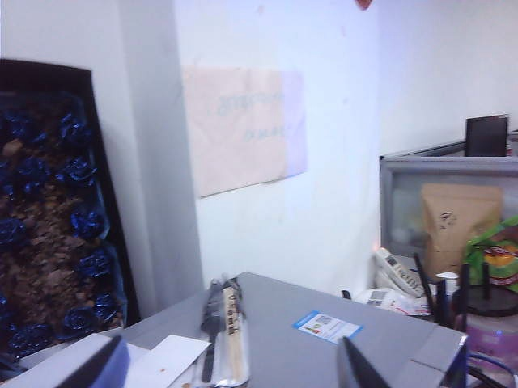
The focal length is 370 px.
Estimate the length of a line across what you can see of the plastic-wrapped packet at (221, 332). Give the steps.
True size ~ 5.1 cm
Opposite edges: (200, 333), (246, 332)
Size in pixels = sqrt((246 - 200)**2 + (333 - 332)**2) = 46 px
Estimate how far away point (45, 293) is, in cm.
51.7
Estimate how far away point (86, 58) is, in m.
0.651
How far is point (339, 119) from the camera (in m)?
0.870
